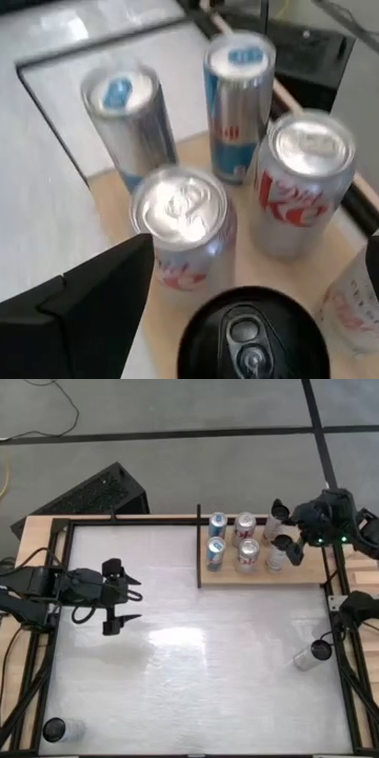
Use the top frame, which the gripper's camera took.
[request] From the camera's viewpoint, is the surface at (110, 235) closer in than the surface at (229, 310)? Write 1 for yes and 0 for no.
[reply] 0
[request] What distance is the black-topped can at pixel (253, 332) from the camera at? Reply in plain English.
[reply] It's about 0.119 m away.
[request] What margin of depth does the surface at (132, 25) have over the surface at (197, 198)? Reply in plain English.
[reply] About 0.412 m further away.
